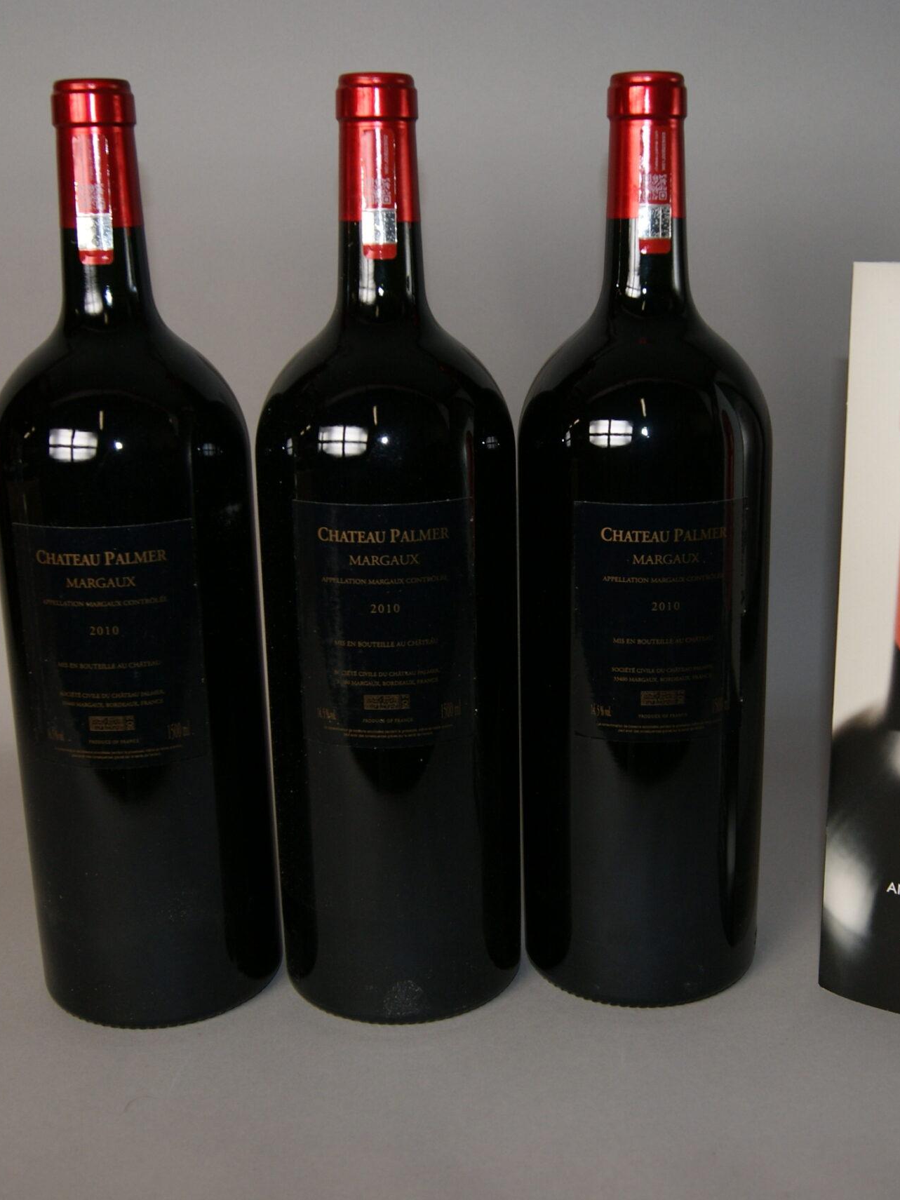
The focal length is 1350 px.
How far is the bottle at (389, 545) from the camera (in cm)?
52.9
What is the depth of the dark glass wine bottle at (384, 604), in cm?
52.9
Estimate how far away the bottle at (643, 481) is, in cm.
53.9
